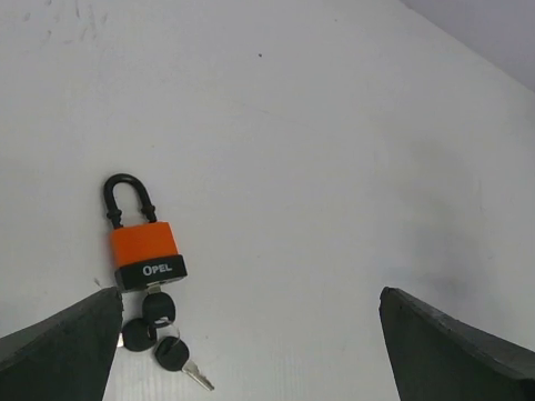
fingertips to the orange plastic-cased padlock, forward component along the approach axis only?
About 10.0 centimeters

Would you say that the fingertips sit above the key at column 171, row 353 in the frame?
Yes

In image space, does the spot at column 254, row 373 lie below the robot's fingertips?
Yes

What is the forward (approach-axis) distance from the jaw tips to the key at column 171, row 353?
About 5.1 centimeters

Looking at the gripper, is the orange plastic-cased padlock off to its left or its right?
Left

